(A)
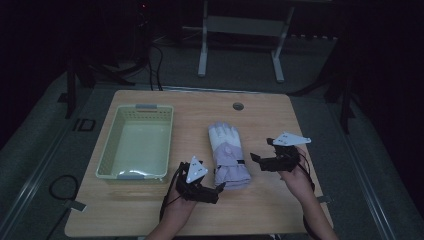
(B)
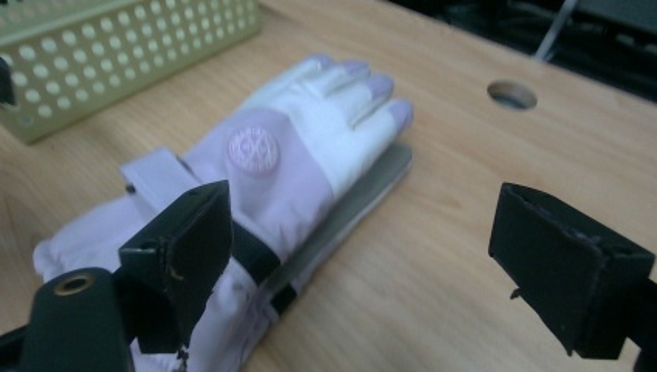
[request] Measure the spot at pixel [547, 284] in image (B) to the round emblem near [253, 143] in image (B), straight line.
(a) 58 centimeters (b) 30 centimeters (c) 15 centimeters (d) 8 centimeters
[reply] (c)
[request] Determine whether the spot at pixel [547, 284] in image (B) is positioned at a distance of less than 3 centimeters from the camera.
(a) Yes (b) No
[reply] (b)
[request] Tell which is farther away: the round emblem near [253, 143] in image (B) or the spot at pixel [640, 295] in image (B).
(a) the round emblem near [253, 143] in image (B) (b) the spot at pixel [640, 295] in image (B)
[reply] (a)
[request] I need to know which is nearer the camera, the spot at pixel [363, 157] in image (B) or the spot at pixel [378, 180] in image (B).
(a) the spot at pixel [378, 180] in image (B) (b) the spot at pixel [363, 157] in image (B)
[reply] (b)
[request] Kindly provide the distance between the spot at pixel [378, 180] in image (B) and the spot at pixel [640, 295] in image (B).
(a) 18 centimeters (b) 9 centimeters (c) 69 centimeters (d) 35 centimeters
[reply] (a)
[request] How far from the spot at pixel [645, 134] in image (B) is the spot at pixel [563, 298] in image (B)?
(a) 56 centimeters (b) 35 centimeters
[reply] (b)
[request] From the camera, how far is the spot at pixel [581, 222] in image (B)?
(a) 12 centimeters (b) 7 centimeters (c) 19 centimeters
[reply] (b)
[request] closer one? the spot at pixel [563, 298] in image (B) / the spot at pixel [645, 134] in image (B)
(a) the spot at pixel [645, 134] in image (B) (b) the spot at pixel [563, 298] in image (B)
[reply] (b)
